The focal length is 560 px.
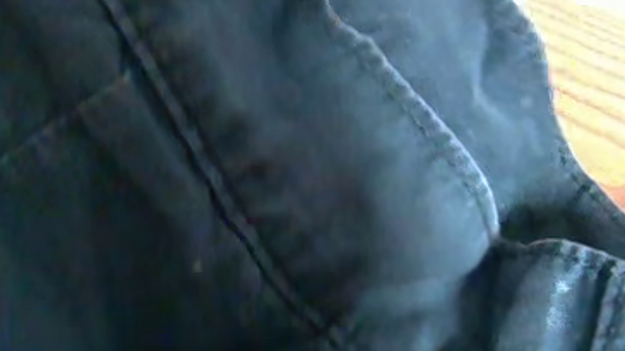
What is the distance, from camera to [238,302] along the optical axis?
0.139 metres

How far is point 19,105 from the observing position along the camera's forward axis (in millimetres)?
131

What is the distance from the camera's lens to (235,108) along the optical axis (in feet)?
0.462

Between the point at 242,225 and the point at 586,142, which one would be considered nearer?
the point at 242,225

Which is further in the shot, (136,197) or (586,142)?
(586,142)

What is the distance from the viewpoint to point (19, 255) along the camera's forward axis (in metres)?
0.125

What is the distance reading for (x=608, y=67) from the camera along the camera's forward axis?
24.7 centimetres

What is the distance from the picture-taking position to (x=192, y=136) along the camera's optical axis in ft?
0.457

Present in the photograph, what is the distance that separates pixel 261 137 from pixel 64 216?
53 mm

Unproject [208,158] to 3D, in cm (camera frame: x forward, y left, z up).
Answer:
(13.9, 2.7, 0.4)

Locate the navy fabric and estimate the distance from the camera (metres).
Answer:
(211, 153), 0.140 metres

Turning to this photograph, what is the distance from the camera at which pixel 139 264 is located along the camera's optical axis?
134 millimetres

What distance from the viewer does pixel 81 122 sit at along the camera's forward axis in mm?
135

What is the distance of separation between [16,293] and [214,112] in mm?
65

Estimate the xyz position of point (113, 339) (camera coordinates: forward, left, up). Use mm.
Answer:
(130, 49, -40)

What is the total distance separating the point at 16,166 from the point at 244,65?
6.2 centimetres

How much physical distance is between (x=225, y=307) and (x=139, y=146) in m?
0.046
